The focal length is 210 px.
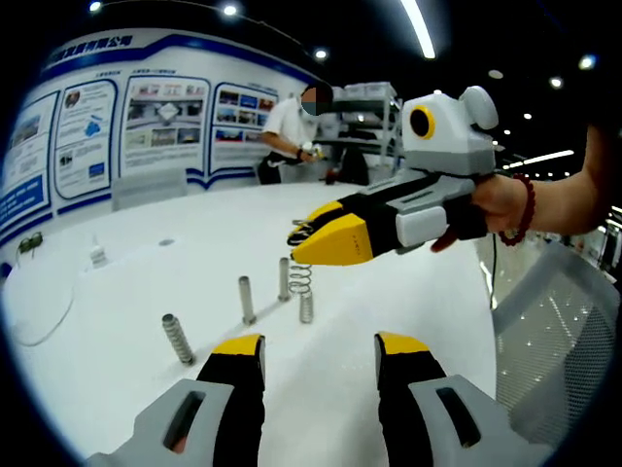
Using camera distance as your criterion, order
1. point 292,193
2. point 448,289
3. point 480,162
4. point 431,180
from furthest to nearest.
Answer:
point 292,193
point 448,289
point 431,180
point 480,162

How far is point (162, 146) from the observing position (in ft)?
4.751

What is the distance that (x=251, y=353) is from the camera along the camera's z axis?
0.085 metres

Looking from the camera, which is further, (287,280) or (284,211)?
(284,211)

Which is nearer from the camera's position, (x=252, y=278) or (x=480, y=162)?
(x=480, y=162)

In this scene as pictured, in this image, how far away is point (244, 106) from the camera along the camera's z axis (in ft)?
6.629

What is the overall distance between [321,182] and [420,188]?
1.668 meters

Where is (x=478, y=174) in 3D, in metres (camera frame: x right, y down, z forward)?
(0.120, -0.047, 0.112)

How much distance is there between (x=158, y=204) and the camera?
0.716 metres

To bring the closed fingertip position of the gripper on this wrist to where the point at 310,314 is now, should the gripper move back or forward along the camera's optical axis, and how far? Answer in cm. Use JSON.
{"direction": "forward", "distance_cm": 11.5}

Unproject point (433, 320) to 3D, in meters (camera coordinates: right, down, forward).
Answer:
(0.157, 0.109, 0.226)

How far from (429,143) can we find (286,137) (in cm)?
147.1

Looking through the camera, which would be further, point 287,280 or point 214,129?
point 214,129

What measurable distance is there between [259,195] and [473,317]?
94.7 cm

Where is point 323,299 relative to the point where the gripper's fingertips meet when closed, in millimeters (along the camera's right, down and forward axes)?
(7, 22, 151)

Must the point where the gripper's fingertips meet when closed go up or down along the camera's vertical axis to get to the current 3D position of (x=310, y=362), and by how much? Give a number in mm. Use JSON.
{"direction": "down", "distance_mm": 59}

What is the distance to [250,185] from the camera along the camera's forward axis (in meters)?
2.541

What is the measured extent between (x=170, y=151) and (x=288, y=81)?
1.942 metres

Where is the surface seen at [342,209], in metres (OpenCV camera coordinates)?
(0.020, -0.021, 0.150)

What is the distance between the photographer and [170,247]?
0.357 metres

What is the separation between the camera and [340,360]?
0.174 meters

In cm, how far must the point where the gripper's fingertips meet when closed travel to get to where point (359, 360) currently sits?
9.3

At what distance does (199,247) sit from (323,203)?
0.569 metres

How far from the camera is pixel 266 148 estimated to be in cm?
254.5

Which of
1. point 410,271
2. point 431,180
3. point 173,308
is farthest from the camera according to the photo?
point 410,271

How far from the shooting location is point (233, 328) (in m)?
0.200

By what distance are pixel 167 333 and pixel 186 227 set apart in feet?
1.433
